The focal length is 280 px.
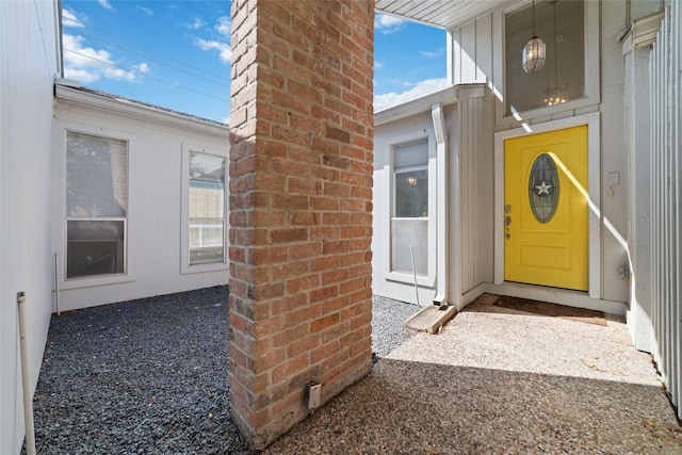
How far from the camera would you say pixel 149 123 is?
4.23 meters

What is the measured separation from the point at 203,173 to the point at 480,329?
477cm

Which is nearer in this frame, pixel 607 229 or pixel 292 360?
pixel 292 360

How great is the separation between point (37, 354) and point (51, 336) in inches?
38.2

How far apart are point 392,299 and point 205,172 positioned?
3.82 metres

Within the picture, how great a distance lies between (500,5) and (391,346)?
5.05 metres

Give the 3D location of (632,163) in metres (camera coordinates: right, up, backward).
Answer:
(2.85, 0.63, -2.77)

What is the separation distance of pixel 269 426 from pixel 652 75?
3.68 meters

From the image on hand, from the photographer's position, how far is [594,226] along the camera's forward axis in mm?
3443

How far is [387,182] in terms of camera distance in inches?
163

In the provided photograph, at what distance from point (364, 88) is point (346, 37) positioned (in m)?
0.32

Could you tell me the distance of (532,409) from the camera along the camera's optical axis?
168 centimetres

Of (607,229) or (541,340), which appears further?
(607,229)

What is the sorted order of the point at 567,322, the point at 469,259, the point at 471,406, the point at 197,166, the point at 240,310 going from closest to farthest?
the point at 240,310, the point at 471,406, the point at 567,322, the point at 469,259, the point at 197,166

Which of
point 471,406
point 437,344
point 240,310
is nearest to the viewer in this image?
point 240,310

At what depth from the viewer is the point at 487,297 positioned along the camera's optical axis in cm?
397

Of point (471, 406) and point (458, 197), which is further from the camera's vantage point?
point (458, 197)

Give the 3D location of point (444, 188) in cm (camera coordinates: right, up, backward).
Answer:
(128, 49, -349)

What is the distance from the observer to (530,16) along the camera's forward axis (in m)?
4.15

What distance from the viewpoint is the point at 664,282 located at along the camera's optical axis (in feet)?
6.41

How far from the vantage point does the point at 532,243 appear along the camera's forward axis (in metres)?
3.91

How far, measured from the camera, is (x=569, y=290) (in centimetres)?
365

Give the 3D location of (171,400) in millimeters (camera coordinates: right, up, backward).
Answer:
(-1074, -1091, -1787)
